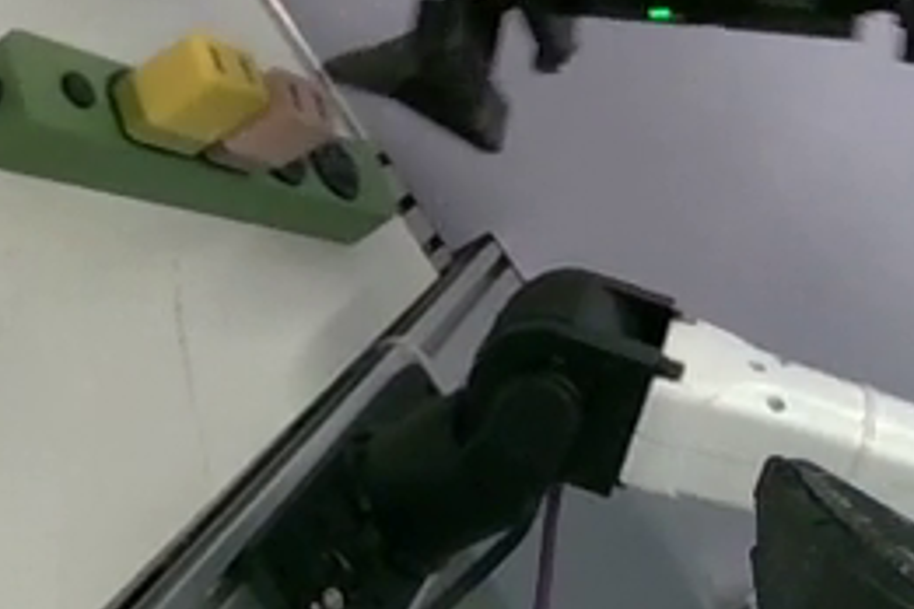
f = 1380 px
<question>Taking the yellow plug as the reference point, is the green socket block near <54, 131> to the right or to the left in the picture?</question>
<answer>Left.</answer>
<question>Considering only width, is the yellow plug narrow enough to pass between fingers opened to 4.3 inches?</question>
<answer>Yes.</answer>
